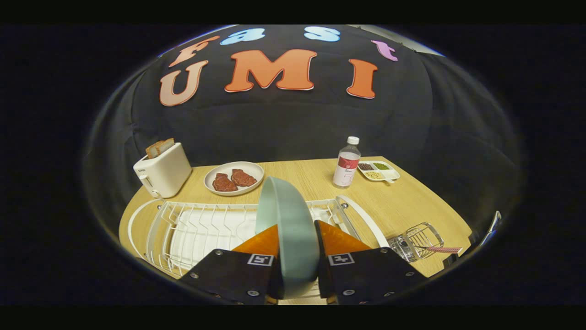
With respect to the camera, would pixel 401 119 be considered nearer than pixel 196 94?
No

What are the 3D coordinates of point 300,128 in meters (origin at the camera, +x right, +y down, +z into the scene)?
(0.016, -0.201, 0.589)

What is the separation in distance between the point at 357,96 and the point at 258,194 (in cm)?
58.8

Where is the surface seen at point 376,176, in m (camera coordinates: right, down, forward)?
(0.288, 0.021, 0.491)

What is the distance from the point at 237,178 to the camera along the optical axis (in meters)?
0.453

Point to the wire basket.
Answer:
(421,240)

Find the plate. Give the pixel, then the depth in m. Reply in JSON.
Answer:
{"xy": [288, 229], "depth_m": 0.091}

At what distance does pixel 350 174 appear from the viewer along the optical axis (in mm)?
414

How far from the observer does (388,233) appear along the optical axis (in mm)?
284

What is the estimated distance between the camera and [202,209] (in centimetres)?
32.9

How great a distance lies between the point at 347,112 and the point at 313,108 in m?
0.152

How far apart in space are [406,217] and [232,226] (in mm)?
459

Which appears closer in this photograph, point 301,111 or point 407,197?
point 407,197

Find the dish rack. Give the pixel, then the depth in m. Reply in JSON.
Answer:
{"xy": [201, 229], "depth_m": 0.272}

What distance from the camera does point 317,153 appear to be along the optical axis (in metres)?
0.665

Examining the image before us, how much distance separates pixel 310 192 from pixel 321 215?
10.7 centimetres

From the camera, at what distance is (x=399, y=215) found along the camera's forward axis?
0.336 meters

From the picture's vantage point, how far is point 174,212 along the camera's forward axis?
295 millimetres

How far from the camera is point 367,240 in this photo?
0.901ft

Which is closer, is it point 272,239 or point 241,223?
point 272,239
